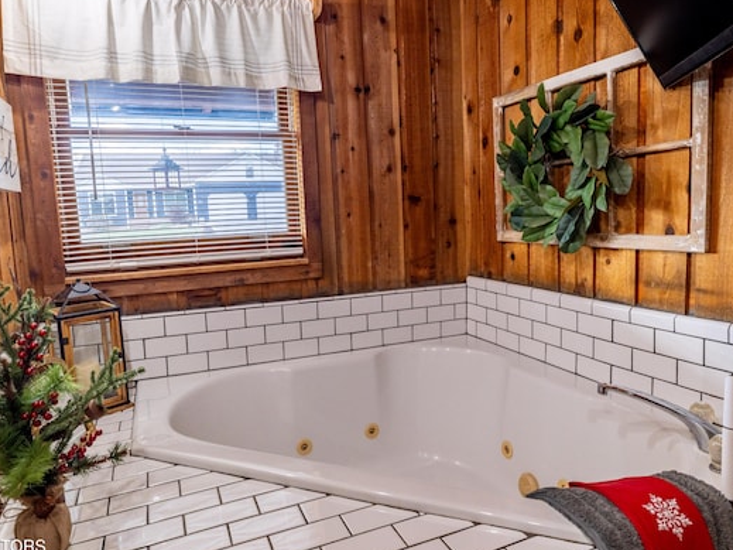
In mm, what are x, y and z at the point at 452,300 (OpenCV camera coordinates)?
(416, 122, 2451)

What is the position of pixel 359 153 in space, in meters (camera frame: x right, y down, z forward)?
(-0.03, -0.54, 2.27)

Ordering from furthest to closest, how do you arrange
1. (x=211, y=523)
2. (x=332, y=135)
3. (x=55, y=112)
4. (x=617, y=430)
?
(x=332, y=135) → (x=55, y=112) → (x=617, y=430) → (x=211, y=523)

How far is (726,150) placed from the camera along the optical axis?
1.35 meters

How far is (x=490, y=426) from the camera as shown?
210 centimetres

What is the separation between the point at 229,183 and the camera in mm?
2109

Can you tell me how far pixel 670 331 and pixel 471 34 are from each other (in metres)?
1.55

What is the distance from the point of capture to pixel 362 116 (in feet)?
7.41

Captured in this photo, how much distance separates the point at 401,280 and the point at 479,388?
1.97ft

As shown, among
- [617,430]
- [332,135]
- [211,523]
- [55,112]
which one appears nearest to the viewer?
[211,523]

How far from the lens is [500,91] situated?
2.15 meters

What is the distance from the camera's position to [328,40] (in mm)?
2175

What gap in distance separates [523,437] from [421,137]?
137cm

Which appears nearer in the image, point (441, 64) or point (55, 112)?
point (55, 112)

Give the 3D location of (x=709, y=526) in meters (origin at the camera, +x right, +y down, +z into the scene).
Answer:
(0.69, 0.50, 1.02)

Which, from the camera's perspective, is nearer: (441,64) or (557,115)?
(557,115)

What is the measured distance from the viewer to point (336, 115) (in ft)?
7.29

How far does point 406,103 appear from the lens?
2.32 m

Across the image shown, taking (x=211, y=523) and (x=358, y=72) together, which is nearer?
(x=211, y=523)

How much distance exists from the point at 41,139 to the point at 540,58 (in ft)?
6.16

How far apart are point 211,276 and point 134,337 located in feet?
1.22

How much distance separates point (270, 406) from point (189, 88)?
131cm

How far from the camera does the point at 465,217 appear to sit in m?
2.45
